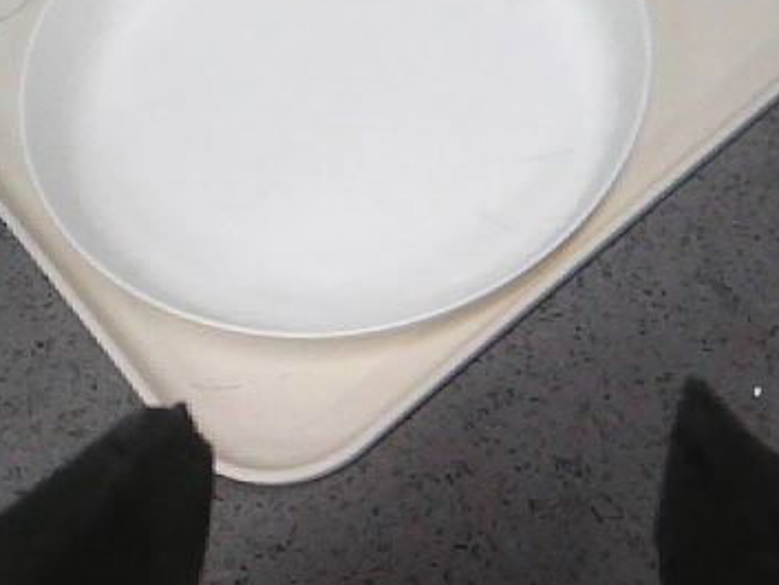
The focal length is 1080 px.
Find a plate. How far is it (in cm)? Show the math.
Position in the image: (336, 82)
Edges: (23, 82), (647, 82)
Size in pixels = 647 - 23 = 624 px
Actual size ≈ 18.3 cm
Distance from the camera = focal length × actual size / size in pixels = 1080 × 18.3 / 624 = 31.7 cm
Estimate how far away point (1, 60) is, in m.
0.351
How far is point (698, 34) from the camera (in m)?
0.335
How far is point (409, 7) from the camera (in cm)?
34.5
